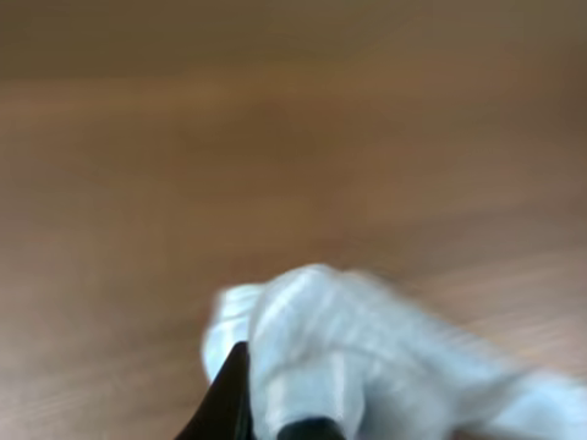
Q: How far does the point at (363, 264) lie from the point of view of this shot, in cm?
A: About 32.0 centimetres.
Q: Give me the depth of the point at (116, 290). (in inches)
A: Approximately 10.8 inches.
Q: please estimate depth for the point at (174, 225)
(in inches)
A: Looks like 12.0 inches.
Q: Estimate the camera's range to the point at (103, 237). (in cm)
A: Maybe 29.1 centimetres.
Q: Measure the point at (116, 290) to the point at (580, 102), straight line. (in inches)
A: Roughly 20.4 inches in a straight line.
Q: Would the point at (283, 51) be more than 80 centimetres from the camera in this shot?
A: No
